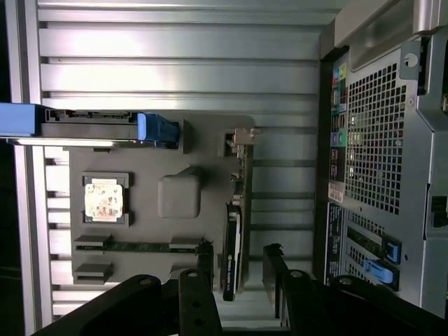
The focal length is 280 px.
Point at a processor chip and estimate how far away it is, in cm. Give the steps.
Position in the image: (103, 195)
Edge pixels: (103, 179), (103, 221)
Size in the image = 221 − 179 = 42 px
True size ≈ 4.8 cm
Distance from the camera = focal length × true size ÷ size in the image = 280 × 4.8 ÷ 42 = 32.0 cm
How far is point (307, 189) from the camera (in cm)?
33.3
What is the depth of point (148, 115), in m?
0.168
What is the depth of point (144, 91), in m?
0.323
